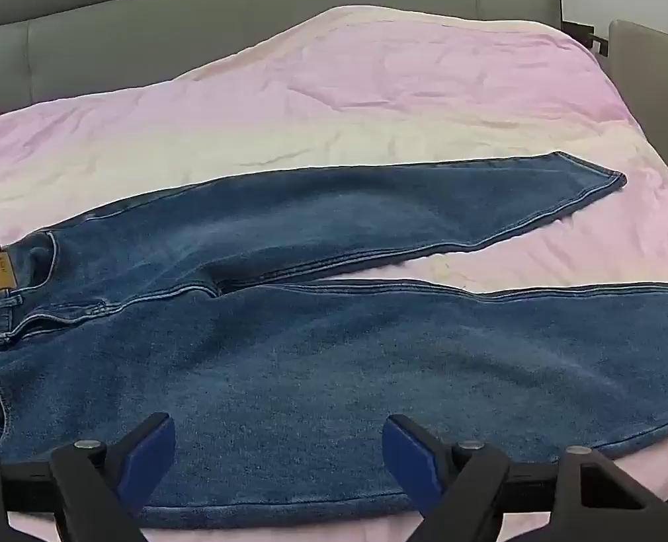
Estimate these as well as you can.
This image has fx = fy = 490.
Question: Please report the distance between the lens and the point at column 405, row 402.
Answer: 39.9 centimeters

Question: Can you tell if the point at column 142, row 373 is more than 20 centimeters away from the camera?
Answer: yep

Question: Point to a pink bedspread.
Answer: column 342, row 82

